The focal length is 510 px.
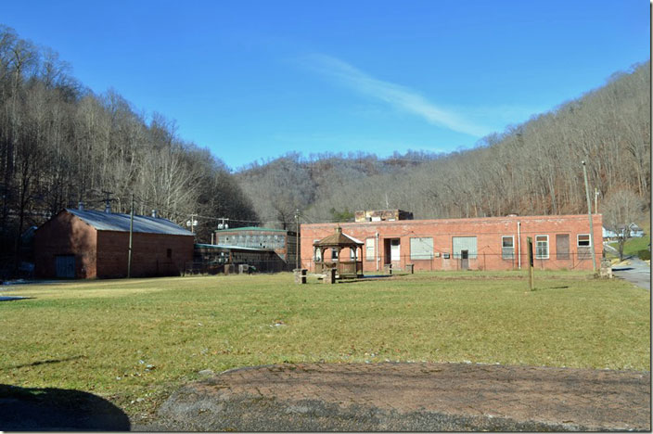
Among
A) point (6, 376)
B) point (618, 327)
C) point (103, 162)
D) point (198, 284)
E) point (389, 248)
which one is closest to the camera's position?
point (6, 376)

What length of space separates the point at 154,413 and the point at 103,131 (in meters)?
76.9

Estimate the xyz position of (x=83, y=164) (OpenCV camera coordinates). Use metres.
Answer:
(-33.16, -7.14, 68.94)

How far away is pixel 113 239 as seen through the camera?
142 feet

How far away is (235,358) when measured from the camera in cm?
810

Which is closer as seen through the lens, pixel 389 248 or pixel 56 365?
pixel 56 365

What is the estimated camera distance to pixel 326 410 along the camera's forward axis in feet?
17.5

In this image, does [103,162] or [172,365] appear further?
[103,162]

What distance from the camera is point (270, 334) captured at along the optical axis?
33.7 feet

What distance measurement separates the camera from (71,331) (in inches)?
415

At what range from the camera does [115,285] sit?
102ft

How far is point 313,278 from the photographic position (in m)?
32.4

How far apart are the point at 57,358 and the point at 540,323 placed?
30.9 ft

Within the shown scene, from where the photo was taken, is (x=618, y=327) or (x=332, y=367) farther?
(x=618, y=327)

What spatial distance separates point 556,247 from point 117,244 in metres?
37.7

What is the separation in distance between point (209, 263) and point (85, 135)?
118ft

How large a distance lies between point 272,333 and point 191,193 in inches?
2694

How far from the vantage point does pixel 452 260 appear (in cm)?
4631

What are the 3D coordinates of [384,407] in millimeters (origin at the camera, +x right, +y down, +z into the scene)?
(611, 2008, 5332)

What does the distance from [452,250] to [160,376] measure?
4198 cm

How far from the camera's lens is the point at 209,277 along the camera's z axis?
40.8m

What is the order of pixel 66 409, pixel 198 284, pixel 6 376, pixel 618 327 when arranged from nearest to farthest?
pixel 66 409, pixel 6 376, pixel 618 327, pixel 198 284

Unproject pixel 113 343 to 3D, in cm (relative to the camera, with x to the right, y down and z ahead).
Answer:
(-390, 232, 928)
